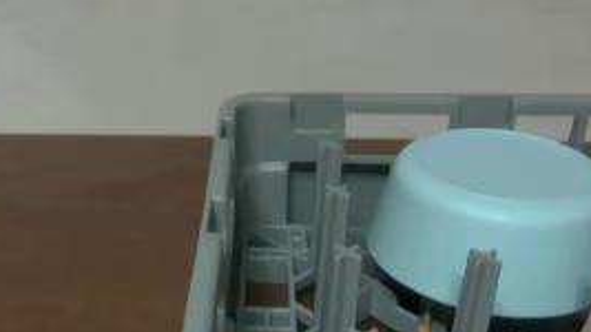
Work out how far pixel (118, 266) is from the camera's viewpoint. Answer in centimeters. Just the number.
42.7
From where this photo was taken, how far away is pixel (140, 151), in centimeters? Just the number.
57.9
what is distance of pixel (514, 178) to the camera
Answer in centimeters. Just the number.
34.2
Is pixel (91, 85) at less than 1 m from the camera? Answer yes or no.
Yes
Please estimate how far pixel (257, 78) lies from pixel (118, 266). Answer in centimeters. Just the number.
21.9
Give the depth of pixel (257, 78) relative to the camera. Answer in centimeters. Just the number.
58.6
